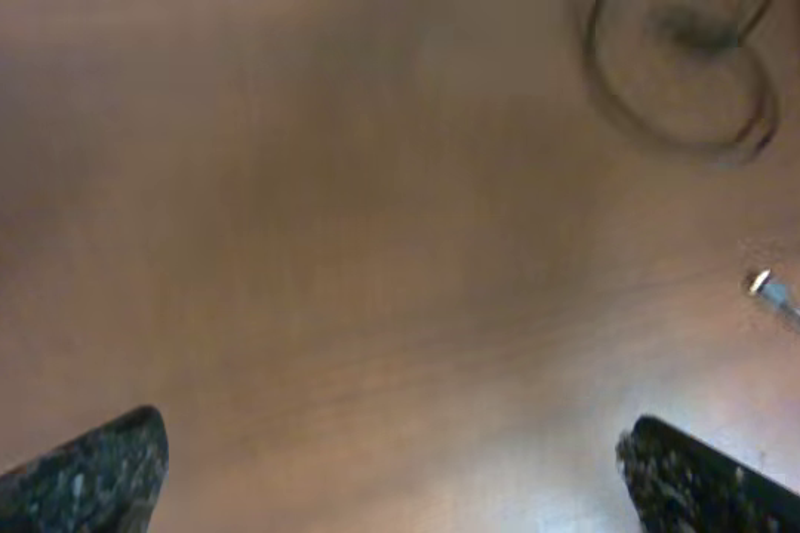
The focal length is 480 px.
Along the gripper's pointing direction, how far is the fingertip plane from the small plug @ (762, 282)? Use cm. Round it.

27 cm or so.

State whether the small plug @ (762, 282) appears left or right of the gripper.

I'd say right.

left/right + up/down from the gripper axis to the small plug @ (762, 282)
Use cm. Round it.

Shift 28 cm to the right and 11 cm down.

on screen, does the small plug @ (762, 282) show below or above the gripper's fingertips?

In the frame, the small plug @ (762, 282) is above the gripper's fingertips.

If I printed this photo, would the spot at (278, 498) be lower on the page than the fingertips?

Yes.

